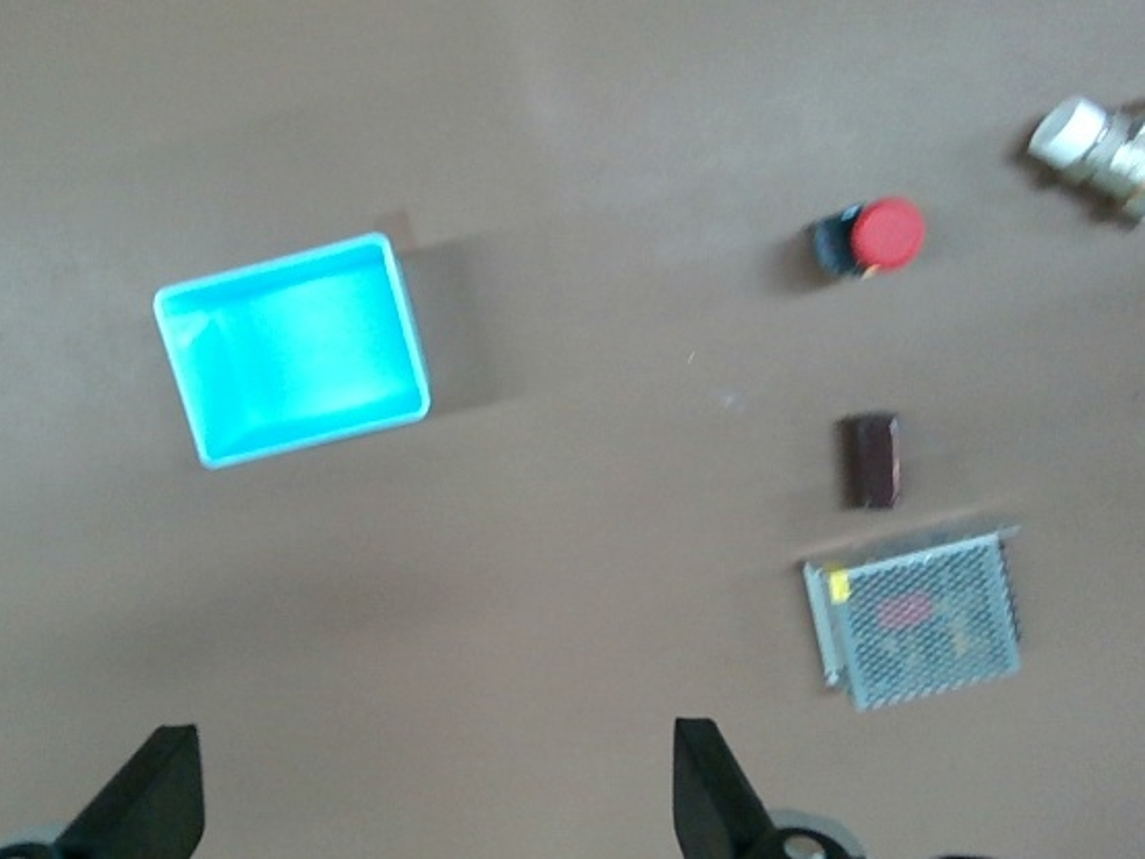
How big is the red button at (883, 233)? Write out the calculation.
True size ≈ 4.0 cm
Edge pixels: (852, 233), (924, 233)
Apparent size = 924 - 852 = 72 px
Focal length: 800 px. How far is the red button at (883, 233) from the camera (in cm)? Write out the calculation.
Depth = focal length · true size / apparent size = 800 · 4.0 / 72 = 44.4 cm
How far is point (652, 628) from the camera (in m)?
0.567
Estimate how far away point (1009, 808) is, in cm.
58.1
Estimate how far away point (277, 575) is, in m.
0.571
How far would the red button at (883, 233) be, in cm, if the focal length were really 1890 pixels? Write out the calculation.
Depth = focal length · true size / apparent size = 1890 · 4.0 / 72 = 105.0 cm
